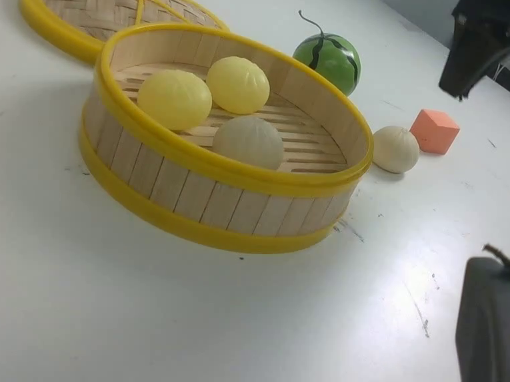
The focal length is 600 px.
How wide must the gripper open to fit around the basket seen at (234, 206)? Give it in cm. Reply in plain English. -> The estimated width of the basket seen at (234, 206) is 19.8 centimetres.
